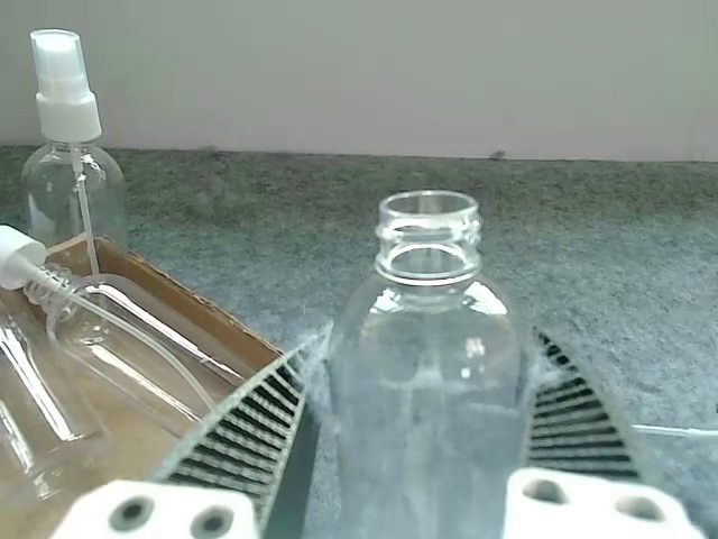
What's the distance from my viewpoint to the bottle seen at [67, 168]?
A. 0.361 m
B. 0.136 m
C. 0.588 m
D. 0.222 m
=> D. 0.222 m
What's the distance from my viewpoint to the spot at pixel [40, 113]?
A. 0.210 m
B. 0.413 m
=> A. 0.210 m
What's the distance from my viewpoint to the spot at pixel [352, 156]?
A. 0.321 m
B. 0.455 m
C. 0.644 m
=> B. 0.455 m
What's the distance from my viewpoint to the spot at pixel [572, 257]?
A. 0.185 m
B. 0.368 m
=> B. 0.368 m
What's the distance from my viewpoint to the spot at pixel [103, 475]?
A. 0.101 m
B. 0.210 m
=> B. 0.210 m
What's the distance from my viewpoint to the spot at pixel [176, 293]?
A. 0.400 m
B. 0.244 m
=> B. 0.244 m
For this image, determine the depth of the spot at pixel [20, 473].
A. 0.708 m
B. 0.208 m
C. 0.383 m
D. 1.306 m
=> B. 0.208 m
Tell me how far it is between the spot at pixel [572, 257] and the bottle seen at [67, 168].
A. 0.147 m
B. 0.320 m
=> B. 0.320 m
